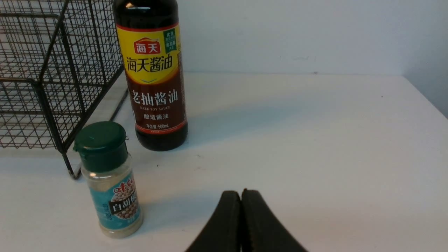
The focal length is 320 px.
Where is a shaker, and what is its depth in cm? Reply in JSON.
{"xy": [112, 182], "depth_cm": 24.7}
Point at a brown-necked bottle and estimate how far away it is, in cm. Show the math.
Position in the image: (154, 80)
Endpoints: (126, 76), (181, 72)
Apparent span = √((181 − 126)² + (76 − 72)²) = 55 px
True span ≈ 5.9 cm
Distance from the camera = focal length × true span ÷ apparent span = 320 × 5.9 ÷ 55 = 34.3 cm
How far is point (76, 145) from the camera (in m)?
0.24
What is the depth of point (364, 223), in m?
0.31
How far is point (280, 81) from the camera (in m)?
0.57
